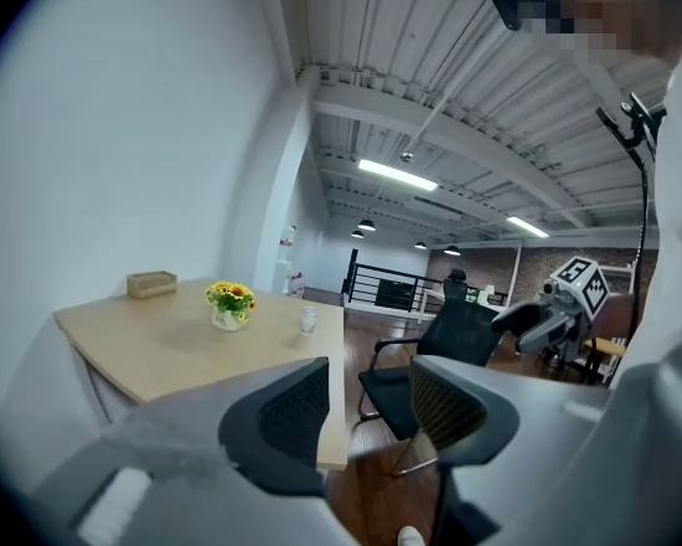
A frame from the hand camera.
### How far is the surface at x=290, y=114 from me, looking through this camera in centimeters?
133 centimeters

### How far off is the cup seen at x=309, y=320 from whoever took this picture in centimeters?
72 centimeters

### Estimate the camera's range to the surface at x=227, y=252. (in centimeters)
142 centimeters

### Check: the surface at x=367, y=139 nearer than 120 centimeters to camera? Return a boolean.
false

